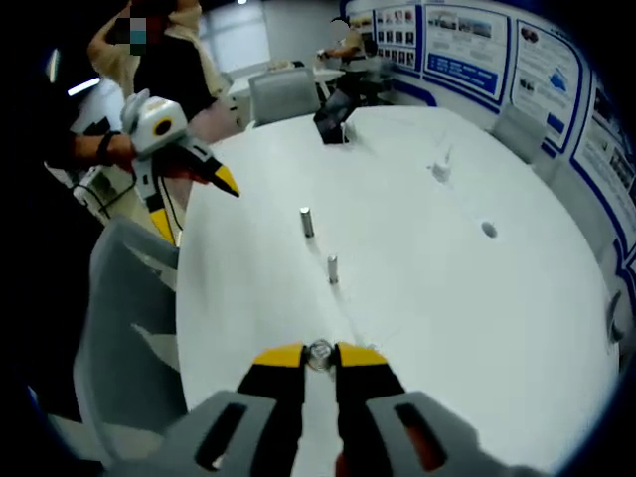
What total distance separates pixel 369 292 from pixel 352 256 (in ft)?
0.205

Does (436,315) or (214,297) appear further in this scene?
(214,297)

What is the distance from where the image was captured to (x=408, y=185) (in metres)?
0.402

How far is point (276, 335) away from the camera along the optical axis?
0.250 m

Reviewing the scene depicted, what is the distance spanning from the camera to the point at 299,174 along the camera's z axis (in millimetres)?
448

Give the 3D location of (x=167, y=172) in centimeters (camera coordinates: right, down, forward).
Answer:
(-21.9, -10.5, 22.4)

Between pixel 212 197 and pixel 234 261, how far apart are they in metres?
0.212

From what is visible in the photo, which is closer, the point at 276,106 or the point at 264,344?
the point at 264,344

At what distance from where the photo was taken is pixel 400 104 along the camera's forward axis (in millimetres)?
2454

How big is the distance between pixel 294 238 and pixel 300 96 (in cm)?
127.7

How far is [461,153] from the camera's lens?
48.8 cm

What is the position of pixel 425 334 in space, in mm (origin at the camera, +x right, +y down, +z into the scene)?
(137, 116, 233)

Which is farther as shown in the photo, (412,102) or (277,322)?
(412,102)

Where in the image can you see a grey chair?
(129, 328)

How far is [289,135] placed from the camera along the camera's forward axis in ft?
1.917

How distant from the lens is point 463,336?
0.221 meters

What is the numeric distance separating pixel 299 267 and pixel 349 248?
81 mm

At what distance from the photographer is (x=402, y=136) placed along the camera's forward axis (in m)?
0.541
